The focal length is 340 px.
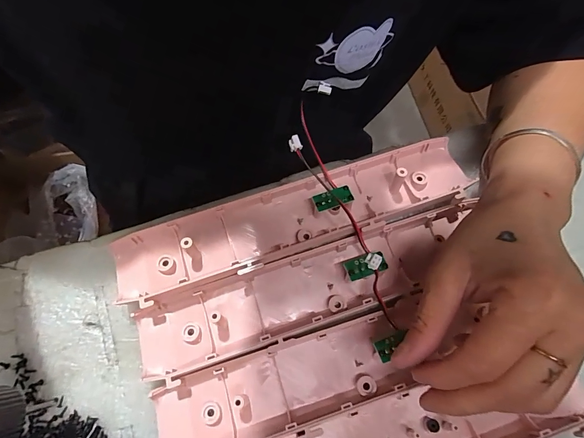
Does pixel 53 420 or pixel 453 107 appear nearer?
pixel 53 420

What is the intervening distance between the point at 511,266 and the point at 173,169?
0.33 m

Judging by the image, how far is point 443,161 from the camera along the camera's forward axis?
281 millimetres

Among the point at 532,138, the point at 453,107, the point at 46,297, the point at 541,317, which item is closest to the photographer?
the point at 541,317

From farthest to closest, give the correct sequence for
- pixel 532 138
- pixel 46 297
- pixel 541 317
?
1. pixel 46 297
2. pixel 532 138
3. pixel 541 317

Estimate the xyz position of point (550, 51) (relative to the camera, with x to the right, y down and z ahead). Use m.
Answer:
(0.187, -0.121, 0.245)

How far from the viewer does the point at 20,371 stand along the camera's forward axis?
0.756 feet

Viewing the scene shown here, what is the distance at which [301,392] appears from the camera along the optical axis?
0.24 m

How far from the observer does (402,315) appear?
0.793 feet

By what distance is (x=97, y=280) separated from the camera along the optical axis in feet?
0.82

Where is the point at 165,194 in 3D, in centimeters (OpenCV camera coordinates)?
(-13.9, -2.7, 37.0)

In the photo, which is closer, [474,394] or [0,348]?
[474,394]

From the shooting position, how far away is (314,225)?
0.27 meters

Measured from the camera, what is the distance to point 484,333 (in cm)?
15.4

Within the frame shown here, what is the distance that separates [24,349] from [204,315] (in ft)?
0.41

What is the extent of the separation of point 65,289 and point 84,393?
7.4 cm

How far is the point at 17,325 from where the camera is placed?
0.24 m

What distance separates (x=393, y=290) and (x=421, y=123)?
104.7 centimetres

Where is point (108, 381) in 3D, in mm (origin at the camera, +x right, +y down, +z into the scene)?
(-127, 113, 235)

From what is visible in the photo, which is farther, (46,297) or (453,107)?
(453,107)

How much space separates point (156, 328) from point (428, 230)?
0.22 metres

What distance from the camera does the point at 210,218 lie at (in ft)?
0.85

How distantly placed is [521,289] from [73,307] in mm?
277
